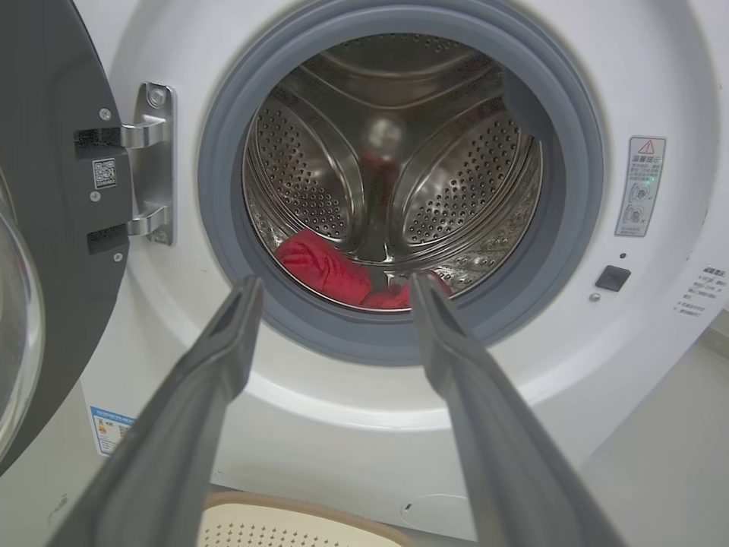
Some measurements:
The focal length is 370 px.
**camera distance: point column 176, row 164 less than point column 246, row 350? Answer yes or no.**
No

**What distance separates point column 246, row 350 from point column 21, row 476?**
Around 68.1 centimeters

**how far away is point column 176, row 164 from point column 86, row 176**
Around 8.3 centimeters

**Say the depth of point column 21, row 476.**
Around 50.4 centimeters

